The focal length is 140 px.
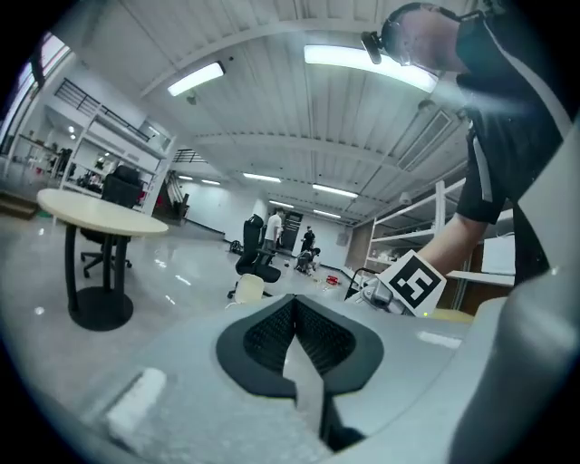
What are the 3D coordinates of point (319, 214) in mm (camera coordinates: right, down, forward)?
(1238, -565, 5975)

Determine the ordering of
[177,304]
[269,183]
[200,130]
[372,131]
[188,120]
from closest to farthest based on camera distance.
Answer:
[177,304], [372,131], [188,120], [200,130], [269,183]

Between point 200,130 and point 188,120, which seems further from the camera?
point 200,130

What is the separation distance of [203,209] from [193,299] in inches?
213.36

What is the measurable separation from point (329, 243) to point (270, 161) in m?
4.156

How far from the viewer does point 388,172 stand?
2527 millimetres

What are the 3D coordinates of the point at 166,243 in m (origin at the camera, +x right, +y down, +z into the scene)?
(-2.932, 0.384, 2.542)

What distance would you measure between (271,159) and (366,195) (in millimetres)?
3067

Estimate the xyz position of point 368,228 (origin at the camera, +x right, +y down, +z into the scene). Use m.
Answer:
(3.149, 0.074, 5.186)

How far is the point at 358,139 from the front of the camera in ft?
6.572

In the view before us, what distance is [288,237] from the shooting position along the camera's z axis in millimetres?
6164

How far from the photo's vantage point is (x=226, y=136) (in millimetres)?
2764

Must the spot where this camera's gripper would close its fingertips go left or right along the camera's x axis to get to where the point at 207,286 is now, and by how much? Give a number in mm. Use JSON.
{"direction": "left", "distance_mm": 1151}

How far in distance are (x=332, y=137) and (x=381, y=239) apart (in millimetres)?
2179

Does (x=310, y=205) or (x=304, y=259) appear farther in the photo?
(x=310, y=205)

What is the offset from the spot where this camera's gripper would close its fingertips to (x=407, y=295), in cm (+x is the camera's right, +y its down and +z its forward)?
(14.7, 3.9, 3.0)

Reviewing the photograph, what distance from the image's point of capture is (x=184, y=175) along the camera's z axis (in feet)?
17.755

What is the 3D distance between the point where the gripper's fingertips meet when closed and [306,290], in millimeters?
3006

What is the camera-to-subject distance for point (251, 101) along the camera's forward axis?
1766 millimetres

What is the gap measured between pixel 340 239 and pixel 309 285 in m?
3.303

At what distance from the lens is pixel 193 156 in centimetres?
521.9

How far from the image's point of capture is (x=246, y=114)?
207.8 cm

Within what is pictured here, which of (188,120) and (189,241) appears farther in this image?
(189,241)

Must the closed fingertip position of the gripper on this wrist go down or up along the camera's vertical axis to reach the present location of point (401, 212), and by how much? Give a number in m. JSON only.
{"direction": "up", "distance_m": 0.296}

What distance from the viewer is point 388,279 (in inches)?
6.18

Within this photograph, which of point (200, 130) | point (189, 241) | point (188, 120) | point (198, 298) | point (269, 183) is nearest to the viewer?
point (198, 298)

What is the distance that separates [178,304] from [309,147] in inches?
119.27
